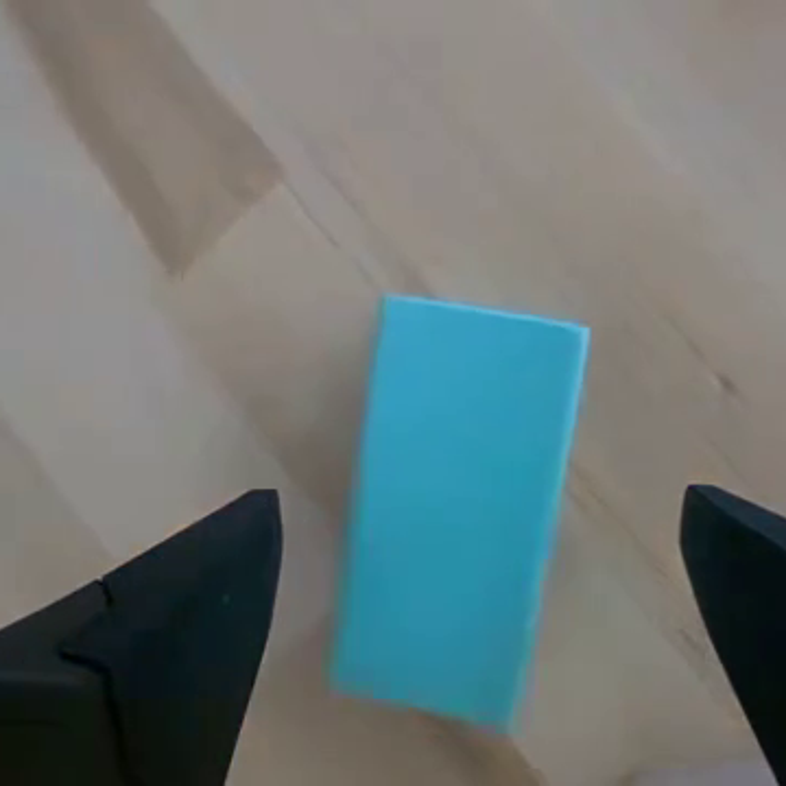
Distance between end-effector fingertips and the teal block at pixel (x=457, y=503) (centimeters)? 1.1 cm
